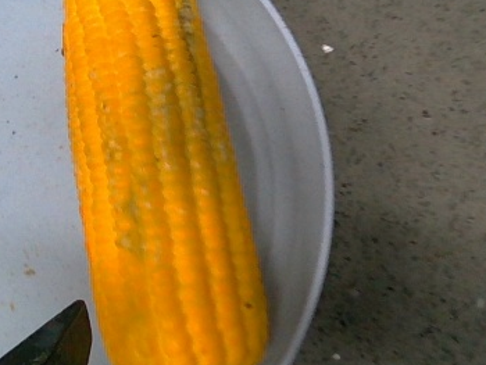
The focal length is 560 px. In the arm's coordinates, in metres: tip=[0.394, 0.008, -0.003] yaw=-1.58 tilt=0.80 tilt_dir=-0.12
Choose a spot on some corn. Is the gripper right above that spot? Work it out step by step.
Corn: pixel (171, 250)
Spot straight below the gripper: (265, 324)
Error right in the picture ~ -0.027 m
Error up in the picture ~ 0.019 m
Picture right, in the arm's axes = (cos(yaw), sin(yaw)) = (cos(-1.58), sin(-1.58)) = (-0.009, -1.000)
Picture up, in the arm's axes = (-sin(yaw), cos(yaw)) = (1.000, -0.009)
Move = error right * picture right + error up * picture up = -0.027 * (-0.009, -1.000) + 0.019 * (1.000, -0.009) = (0.019, 0.027) m
Goal = tip + move = (0.394, 0.008) + (0.019, 0.027) = (0.413, 0.035) m
Distance to move = sqrt(0.019**2 + 0.027**2) = 0.033 m
Lined up (within 0.02 m)? 0.033 >= 0.02, so no
